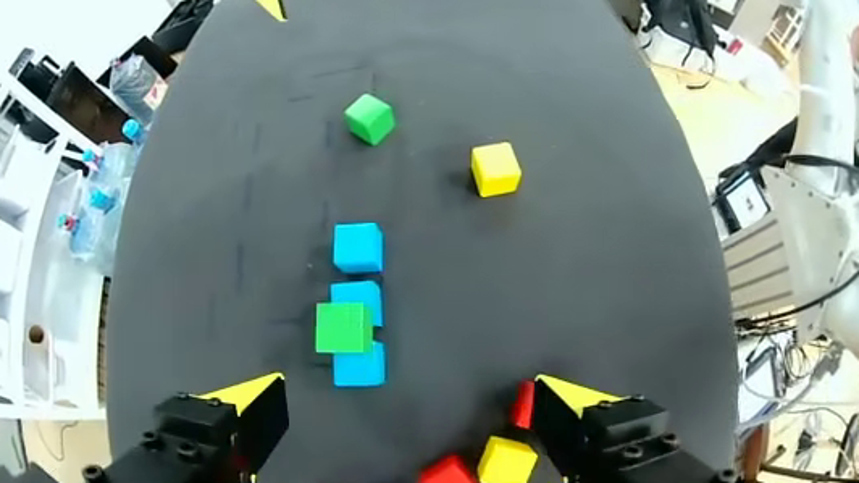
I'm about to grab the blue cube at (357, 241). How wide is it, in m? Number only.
0.035
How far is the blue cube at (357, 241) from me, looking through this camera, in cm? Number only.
24.2
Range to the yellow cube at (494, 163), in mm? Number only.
246
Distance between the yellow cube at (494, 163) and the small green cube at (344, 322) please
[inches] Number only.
6.2
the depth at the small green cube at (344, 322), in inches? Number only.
7.7
